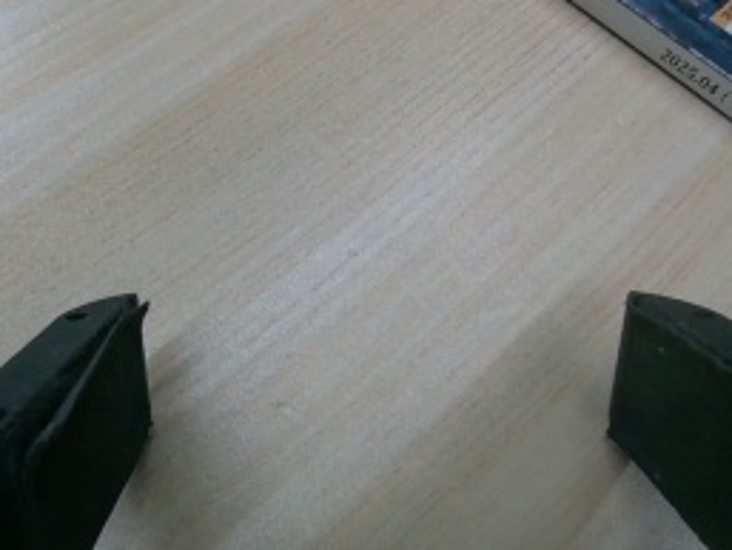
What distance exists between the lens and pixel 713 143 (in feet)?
0.418

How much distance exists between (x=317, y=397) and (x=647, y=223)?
7.0 cm

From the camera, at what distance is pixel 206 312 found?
108 millimetres

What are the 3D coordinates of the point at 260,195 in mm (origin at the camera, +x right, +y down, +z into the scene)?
(-20, -15, 118)

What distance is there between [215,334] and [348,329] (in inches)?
0.92

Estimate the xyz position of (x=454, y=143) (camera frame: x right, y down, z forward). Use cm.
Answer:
(1.7, -2.6, 12.4)

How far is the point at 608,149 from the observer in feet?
0.412

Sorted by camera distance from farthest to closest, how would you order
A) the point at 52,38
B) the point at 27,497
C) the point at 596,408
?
the point at 52,38 > the point at 596,408 > the point at 27,497

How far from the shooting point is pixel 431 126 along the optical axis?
126mm

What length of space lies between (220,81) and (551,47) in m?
0.071

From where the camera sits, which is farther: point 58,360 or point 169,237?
point 169,237

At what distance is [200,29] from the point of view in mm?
133

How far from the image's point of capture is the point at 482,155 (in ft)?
0.406

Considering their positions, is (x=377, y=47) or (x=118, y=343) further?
(x=377, y=47)

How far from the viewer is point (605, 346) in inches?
4.31

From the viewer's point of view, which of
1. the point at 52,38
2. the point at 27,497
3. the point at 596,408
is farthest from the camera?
the point at 52,38

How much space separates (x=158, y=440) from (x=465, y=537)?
0.051 m

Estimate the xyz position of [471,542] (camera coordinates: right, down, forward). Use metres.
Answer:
(0.016, 0.041, 0.096)

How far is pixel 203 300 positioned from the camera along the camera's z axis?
10.9 cm

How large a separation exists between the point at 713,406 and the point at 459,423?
40mm

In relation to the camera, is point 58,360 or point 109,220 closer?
point 58,360

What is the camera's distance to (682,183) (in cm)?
12.3
